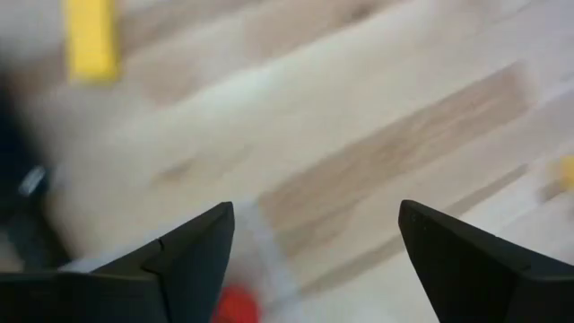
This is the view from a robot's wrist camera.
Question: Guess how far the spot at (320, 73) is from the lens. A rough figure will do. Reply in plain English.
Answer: Depth: 240 mm.

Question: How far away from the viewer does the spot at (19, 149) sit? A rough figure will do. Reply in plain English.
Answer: Around 194 mm.

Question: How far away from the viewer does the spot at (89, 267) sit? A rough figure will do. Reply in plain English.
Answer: About 221 mm.

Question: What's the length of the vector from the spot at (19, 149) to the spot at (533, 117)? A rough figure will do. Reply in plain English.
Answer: My estimate is 424 mm.

